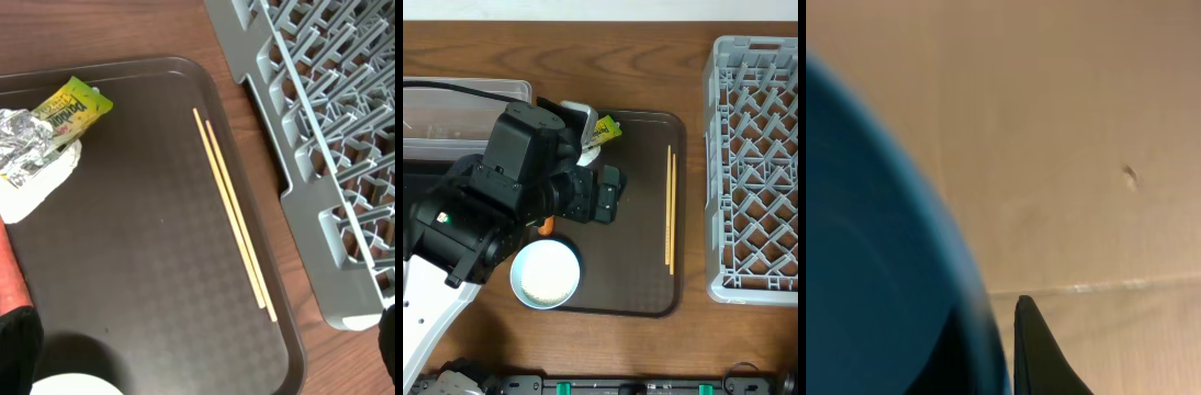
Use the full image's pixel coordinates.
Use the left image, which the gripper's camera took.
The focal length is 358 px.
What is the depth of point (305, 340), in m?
0.399
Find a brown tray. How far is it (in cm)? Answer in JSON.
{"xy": [134, 252], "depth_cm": 36.8}
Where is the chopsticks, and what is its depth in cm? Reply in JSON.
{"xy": [231, 208], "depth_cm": 40.9}
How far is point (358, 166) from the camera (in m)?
0.388
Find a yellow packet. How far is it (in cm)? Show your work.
Position in the image: (72, 105)
Edges: (53, 125), (96, 89)
Apparent size = √((96 - 53)² + (125 - 89)²) = 56 px
Actual size ≈ 5.9 cm
Distance from the camera = focal length · actual size / apparent size = 358 · 5.9 / 56 = 37.7 cm
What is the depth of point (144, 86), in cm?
41.5
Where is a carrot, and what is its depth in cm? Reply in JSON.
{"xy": [4, 275], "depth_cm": 30.9}
